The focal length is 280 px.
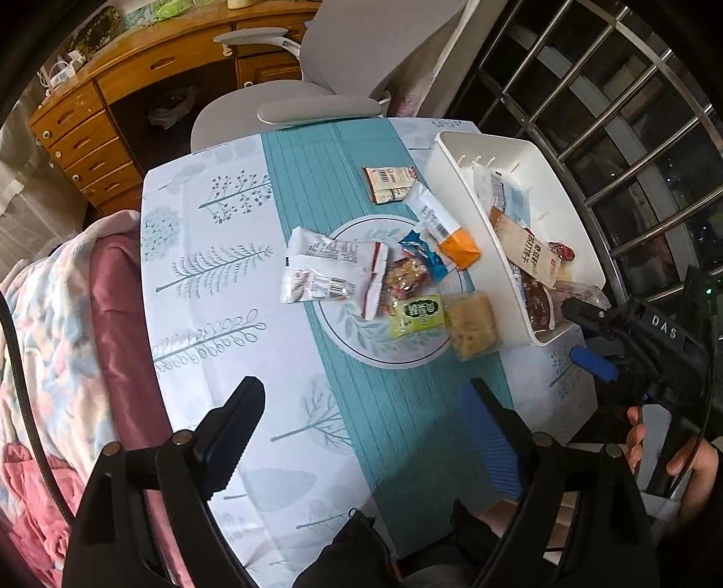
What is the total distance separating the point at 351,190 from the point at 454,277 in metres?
0.191

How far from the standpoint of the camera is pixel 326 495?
26.2 cm

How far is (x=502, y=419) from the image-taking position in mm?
78

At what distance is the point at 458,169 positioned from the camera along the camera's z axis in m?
0.321

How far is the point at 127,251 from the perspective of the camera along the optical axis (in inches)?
18.03

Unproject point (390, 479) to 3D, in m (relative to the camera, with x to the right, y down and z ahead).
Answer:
(0.036, 0.222, 0.281)

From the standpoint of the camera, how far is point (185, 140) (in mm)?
965

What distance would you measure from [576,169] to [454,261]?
0.421 metres

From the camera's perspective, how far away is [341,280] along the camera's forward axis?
288 mm

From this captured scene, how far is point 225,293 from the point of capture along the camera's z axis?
1.008 feet

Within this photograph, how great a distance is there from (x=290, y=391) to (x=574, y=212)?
1.720 feet

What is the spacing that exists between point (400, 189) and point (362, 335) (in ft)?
0.702

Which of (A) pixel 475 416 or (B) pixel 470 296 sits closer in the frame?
(A) pixel 475 416

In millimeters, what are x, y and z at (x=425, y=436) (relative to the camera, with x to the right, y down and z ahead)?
(80, 174, 305)

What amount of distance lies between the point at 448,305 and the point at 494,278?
0.224 feet

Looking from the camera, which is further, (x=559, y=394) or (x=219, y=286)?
(x=559, y=394)

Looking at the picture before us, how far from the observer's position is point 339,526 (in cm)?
25.0

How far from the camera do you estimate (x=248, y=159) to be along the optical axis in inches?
14.40

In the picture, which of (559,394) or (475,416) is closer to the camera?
(475,416)

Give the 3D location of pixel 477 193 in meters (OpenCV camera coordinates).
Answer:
(0.189, -0.166, 0.409)

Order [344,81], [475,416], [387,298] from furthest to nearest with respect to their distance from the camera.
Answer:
1. [344,81]
2. [387,298]
3. [475,416]

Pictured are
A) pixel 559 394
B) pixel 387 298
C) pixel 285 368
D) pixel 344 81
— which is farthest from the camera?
pixel 344 81

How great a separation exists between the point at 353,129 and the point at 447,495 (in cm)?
58.0
